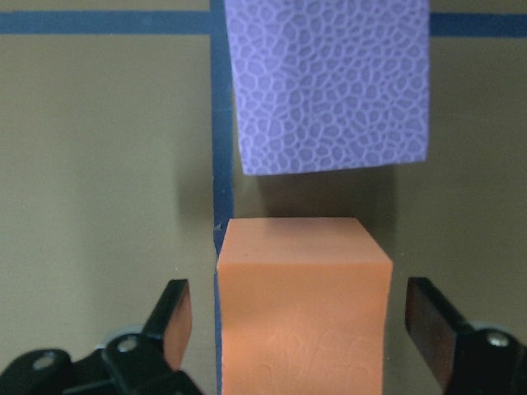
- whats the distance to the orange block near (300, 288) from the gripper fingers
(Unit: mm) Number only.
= 26
